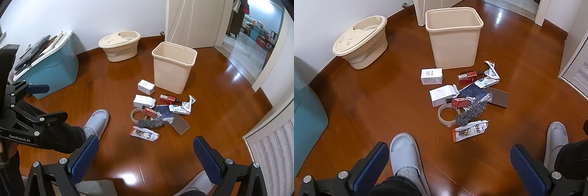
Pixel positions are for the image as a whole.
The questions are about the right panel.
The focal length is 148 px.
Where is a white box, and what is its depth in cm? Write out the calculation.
Location: (431, 75)
Opposite edges: (420, 77), (443, 76)
Size in pixels = sqrt((443 - 420)^2 + (77 - 76)^2) = 23 px
Physical size: about 10.2 cm
Depth = focal length * physical size / size in pixels = 148 * 10.2 / 23 = 65.6 cm
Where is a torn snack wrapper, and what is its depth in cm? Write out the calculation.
Location: (469, 130)
Opposite edges: (452, 135), (488, 123)
Size in pixels = sqrt((488 - 452)^2 + (135 - 123)^2) = 38 px
Physical size: about 15.1 cm
Depth = focal length * physical size / size in pixels = 148 * 15.1 / 38 = 58.8 cm
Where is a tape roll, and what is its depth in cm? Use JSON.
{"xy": [447, 115], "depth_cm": 62.0}
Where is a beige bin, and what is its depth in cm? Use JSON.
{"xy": [453, 45], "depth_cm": 61.2}
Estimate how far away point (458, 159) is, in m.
0.525
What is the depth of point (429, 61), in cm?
78.5
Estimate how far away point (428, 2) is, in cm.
88.4
